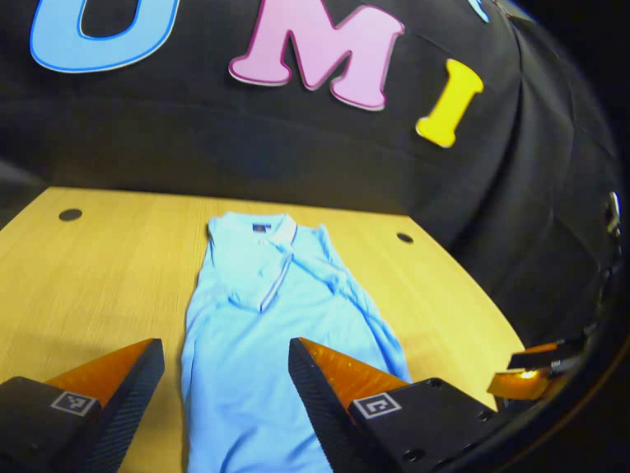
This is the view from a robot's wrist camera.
Camera distance of the wooden table at (58,293)? Give it in centimetres. Answer in a sentence.
It's about 22.6 cm away.
What's farther from the viewpoint: the spot at pixel (371,224) or the spot at pixel (449,211)? Answer in a sentence.
The spot at pixel (449,211) sits farther back.
Does the spot at pixel (226,397) appear deeper in the image than the blue shirt at (264,335)?
no
quick check: the spot at pixel (209,148) or the spot at pixel (207,342) closer to cam? Answer in a sentence.
It's the spot at pixel (207,342).
Determine whether the spot at pixel (413,275) is positioned farther from the camera than the spot at pixel (235,389).
yes
